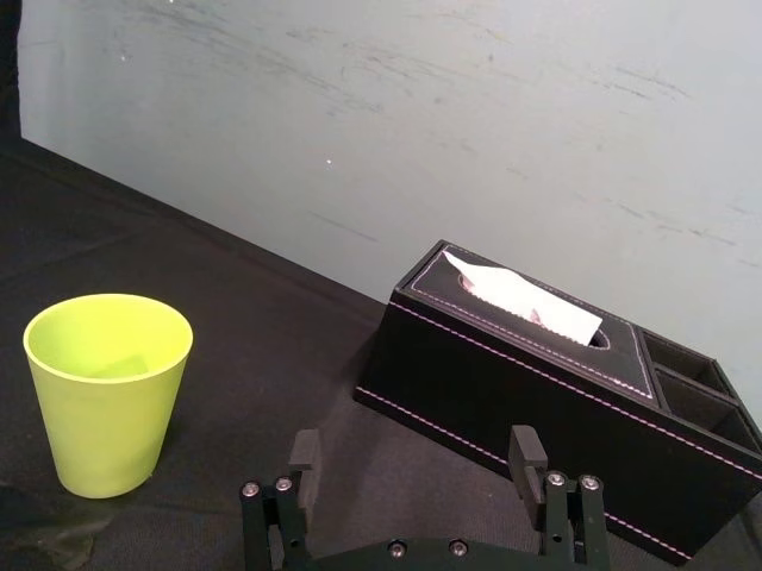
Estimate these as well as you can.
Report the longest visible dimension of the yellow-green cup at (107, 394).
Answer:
Approx. 0.095 m
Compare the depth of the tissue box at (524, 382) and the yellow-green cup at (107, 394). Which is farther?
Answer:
The tissue box
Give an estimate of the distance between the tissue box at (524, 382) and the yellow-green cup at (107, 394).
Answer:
Approx. 0.220 m
